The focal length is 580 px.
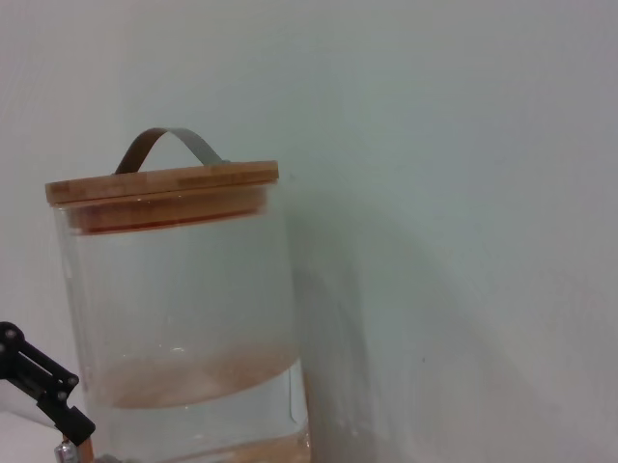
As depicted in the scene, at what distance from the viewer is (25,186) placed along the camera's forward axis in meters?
0.77

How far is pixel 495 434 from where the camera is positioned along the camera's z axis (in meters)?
0.42

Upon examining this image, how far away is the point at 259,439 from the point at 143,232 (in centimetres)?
15.3

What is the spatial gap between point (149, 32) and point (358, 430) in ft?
1.37

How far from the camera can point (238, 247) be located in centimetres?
37.5

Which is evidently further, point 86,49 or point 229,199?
point 86,49

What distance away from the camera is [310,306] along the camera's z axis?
1.654 ft

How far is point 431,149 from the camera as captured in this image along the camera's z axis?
0.41 m

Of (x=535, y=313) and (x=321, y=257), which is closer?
(x=535, y=313)

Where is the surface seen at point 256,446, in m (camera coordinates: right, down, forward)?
(-0.038, 0.137, 0.380)

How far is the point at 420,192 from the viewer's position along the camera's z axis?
42.1cm

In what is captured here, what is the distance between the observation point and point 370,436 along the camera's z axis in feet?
1.60

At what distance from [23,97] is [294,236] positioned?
448 millimetres

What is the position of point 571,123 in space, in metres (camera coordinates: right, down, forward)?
(0.153, -0.066, 0.354)

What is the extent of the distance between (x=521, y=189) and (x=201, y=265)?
210mm

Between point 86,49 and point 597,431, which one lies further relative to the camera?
point 86,49

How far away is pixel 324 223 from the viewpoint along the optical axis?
0.48 metres

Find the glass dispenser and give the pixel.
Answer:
(180, 318)
